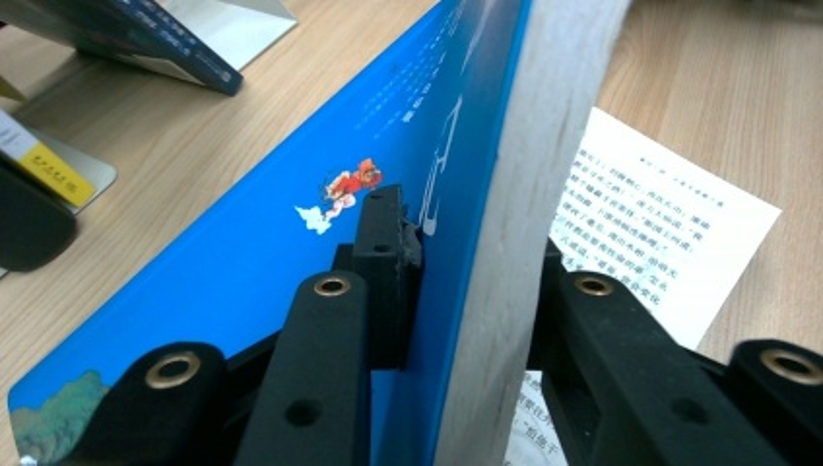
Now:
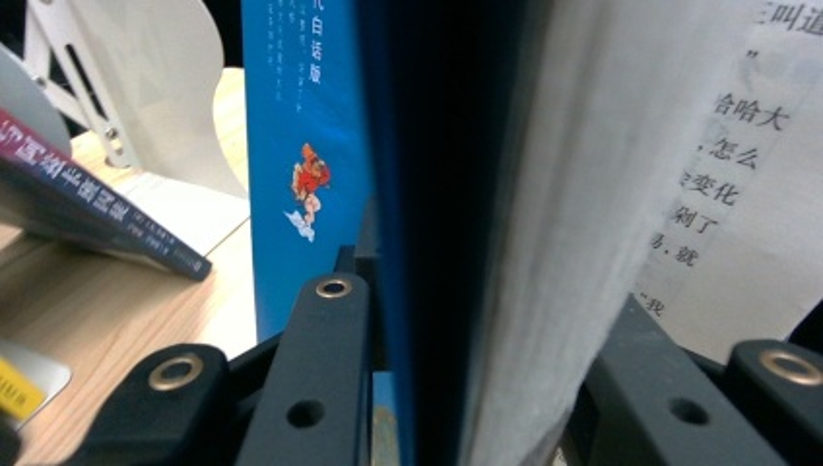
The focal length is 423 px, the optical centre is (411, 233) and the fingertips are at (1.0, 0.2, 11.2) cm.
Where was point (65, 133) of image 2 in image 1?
out of view
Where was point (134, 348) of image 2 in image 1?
[170, 155]
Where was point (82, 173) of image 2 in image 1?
out of view
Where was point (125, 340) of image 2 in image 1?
[162, 147]
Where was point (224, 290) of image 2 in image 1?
[255, 102]
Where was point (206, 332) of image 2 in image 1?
[236, 142]
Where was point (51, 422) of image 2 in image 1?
[102, 210]
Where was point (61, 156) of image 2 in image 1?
out of view
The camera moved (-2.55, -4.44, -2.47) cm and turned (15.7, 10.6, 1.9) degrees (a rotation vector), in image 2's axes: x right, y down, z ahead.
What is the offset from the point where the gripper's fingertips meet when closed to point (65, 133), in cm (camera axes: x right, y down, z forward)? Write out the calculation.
In image 1: out of view, so can't triangulate
Estimated depth ≈ 24.5 cm
Right of the camera ≈ -20.3 cm
Down from the camera ≈ -5.9 cm
From the fingertips = (right, down, depth) − fingertips = (-20.3, -5.9, 24.5) − (1.0, 0.2, 11.2) = (-21.3, -6.1, 13.3) cm
Between the fingers? no
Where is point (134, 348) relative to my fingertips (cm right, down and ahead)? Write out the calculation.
In image 1: (170, 155)
Lens distortion: small
Corrected for the turn = (170, 155) rotated by (-15.7, -10.6, -1.9) degrees = (55, 280)
Disparity in x = 55 − 134 = -79 px
Pixels from centre = 55 − 411 = -356 px
Depth = (focal length × move right − pixels from centre × move ahead) / disparity = (423 × (-2.55) − (-356) × (-2.47)) / (-79) = (-1078.65 − 879.32) / (-79) = -1957.97 / (-79) = 24.8 cm
Right of the camera ≈ -16.4 cm
Down from the camera ≈ 6.8 cm
From the fingertips = (right, down, depth) − fingertips = (-16.4, 6.8, 24.8) − (1.0, 0.2, 11.2) = (-17.4, 6.6, 13.6) cm
Between the fingers? no
